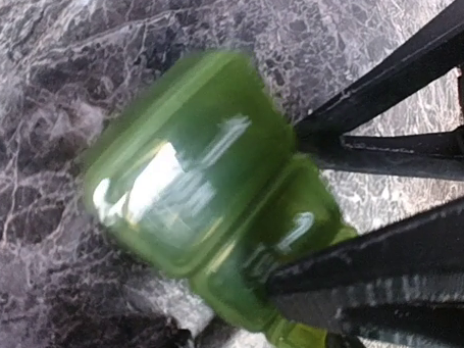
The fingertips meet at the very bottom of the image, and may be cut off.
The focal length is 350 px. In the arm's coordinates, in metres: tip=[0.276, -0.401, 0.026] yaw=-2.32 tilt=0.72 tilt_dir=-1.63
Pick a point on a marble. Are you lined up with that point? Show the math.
Marble: at (67, 8)
Going straight down, the gripper lands at: (237, 325)
Error right in the picture ≈ -0.051 m
Error up in the picture ≈ 0.093 m
Picture right, in the arm's axes = (cos(yaw), sin(yaw)) = (cos(-2.32), sin(-2.32)) = (-0.681, -0.732)
Picture up, in the arm's axes = (-sin(yaw), cos(yaw)) = (0.732, -0.681)
Move = error right · picture right + error up · picture up = -0.051 · (-0.681, -0.732) + 0.093 · (0.732, -0.681) = (0.103, -0.026) m
Target = tip + move = (0.276, -0.401) + (0.103, -0.026) = (0.379, -0.427) m
Length of the move = √(0.103² + (-0.026)²) = 0.106 m
Lined up (within 0.02 m)? 0.106 ≥ 0.02, so no
